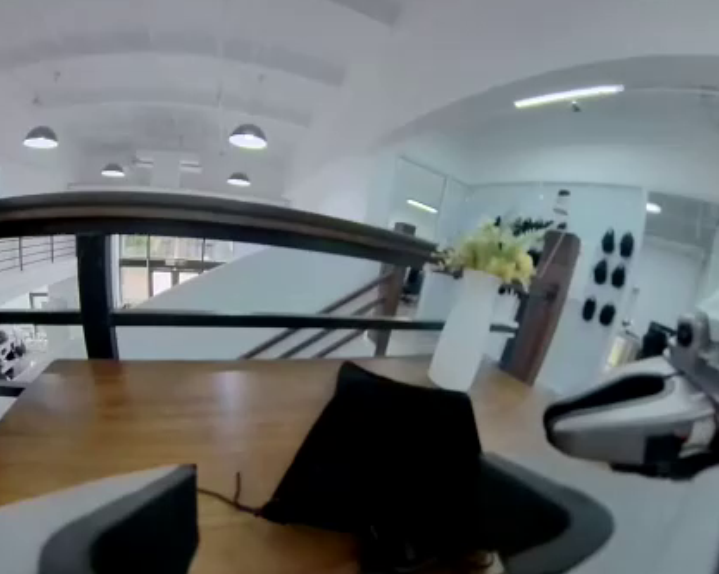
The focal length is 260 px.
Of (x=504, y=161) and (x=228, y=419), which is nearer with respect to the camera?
(x=228, y=419)

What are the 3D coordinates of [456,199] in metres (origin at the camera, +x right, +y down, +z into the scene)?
(1.658, -1.541, 4.429)

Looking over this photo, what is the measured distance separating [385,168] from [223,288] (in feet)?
8.907

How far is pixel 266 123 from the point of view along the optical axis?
173.45 inches

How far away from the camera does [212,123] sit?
13.458ft

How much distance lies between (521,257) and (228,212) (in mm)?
575

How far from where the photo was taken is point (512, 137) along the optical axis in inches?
138.60

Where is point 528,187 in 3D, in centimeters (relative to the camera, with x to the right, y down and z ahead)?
(249.9, -155.5, 356.3)

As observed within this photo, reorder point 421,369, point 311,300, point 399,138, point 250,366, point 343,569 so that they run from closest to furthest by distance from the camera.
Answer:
point 343,569 → point 250,366 → point 421,369 → point 311,300 → point 399,138

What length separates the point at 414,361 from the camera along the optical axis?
2.136 ft

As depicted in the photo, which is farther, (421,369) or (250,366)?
(421,369)

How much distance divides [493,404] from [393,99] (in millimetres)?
3058

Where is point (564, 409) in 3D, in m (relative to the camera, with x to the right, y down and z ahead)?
(0.145, 0.077, 0.144)

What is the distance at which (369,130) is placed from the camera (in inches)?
117.76

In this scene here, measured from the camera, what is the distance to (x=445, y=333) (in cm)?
52.4

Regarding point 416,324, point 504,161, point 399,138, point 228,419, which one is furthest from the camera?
point 504,161

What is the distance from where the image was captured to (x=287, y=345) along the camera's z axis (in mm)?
2083

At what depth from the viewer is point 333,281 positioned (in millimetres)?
2360

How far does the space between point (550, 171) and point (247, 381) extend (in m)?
4.384

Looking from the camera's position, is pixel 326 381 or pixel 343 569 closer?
pixel 343 569

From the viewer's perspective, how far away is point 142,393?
287mm

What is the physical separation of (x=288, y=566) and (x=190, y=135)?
612.9 centimetres

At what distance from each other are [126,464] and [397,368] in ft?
1.760
